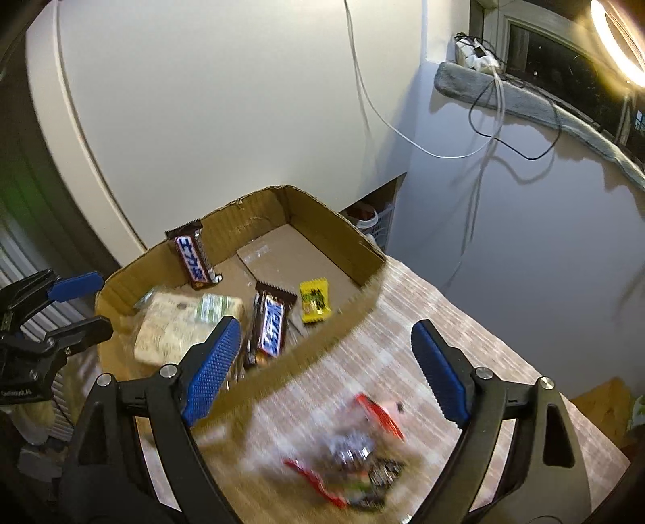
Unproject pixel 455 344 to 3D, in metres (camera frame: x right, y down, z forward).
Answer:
(0.125, 0.084, 0.201)

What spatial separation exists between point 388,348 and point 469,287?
0.595 meters

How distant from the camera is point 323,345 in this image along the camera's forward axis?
0.642ft

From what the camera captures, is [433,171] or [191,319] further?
[433,171]

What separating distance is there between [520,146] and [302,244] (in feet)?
1.587

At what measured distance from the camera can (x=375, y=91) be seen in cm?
38.7

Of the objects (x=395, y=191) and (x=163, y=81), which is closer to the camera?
(x=163, y=81)

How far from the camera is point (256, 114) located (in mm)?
280

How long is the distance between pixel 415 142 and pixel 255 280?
1.778ft

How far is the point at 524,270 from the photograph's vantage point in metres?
0.478

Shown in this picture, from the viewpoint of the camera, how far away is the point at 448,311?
22.6cm

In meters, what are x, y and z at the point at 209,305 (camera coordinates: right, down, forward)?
(-0.102, 0.045, 0.201)

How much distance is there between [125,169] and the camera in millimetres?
199

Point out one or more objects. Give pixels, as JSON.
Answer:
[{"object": "ring light", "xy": [618, 40]}]

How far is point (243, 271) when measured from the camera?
0.882ft

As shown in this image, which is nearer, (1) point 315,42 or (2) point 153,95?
(2) point 153,95

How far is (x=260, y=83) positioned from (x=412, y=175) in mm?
505

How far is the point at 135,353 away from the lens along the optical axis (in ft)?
0.535
